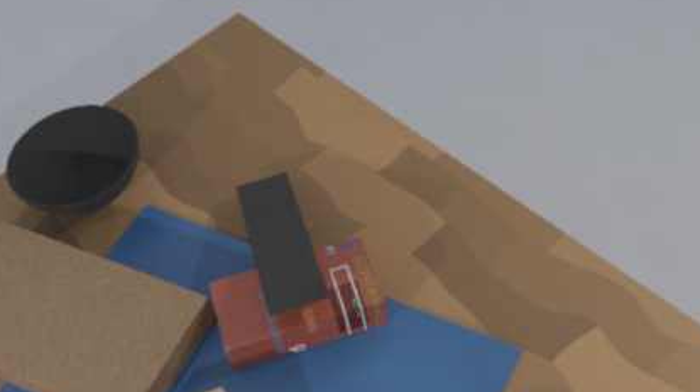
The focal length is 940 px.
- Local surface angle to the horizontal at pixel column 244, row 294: 0°
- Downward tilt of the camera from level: 51°
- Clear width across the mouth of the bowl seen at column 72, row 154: 13 cm
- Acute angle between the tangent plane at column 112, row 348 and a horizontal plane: 0°
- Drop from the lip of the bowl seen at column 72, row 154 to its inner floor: 5 cm
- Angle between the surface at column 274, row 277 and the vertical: 72°
